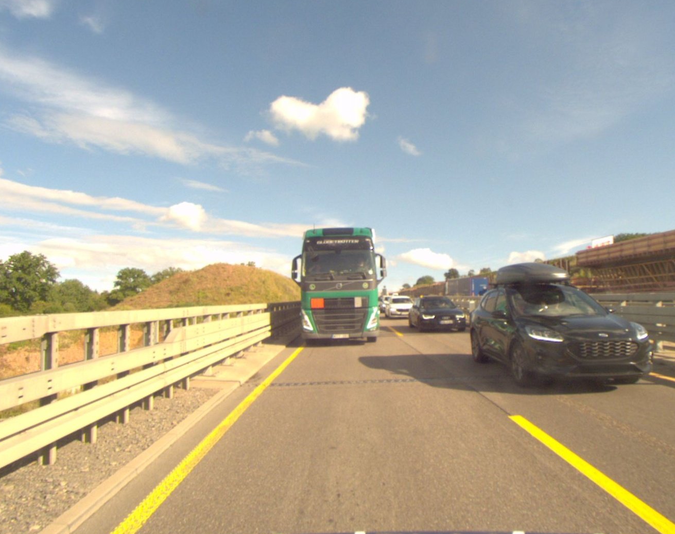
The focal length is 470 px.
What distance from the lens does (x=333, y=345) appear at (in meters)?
15.8

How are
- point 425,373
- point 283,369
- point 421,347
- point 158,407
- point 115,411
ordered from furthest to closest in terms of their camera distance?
point 421,347, point 283,369, point 425,373, point 158,407, point 115,411

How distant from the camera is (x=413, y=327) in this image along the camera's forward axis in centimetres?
2194

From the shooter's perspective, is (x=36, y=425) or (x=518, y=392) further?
(x=518, y=392)

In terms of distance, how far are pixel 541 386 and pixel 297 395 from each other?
12.7ft

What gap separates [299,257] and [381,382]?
6.90 meters

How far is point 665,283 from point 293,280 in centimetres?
3482

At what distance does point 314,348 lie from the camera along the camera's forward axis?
14861mm

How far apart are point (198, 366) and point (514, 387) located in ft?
16.4

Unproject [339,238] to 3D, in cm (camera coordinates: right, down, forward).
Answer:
(10, -84, 1453)

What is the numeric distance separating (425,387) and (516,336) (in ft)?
5.91

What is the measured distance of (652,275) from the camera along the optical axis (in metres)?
37.0

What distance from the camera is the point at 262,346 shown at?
49.9 ft

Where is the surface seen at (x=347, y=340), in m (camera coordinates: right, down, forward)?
(0.32, 2.25, 14.08)

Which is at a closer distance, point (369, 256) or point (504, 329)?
point (504, 329)

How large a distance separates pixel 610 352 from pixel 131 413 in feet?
21.0

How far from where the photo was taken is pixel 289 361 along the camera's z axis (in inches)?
474

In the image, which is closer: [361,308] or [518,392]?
[518,392]

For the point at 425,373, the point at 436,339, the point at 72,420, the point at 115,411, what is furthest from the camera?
the point at 436,339

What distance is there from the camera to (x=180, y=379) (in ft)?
22.2

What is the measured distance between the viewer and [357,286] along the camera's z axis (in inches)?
557

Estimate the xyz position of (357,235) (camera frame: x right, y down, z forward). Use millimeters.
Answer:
(702, -1029, 15756)

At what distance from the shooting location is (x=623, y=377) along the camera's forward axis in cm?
632
